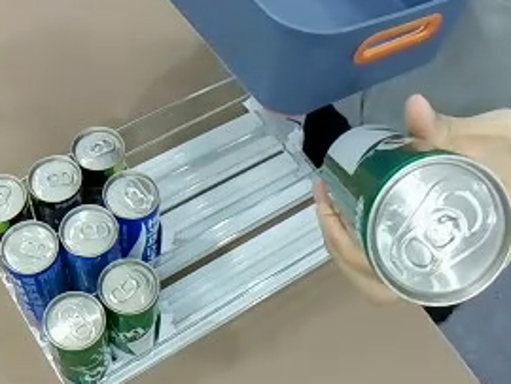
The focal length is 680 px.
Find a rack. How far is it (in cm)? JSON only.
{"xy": [224, 159], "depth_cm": 79.4}
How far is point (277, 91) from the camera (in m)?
0.477
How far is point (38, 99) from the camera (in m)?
0.804
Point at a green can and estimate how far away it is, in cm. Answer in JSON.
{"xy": [72, 320], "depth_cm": 54.5}
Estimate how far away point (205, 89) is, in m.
0.832
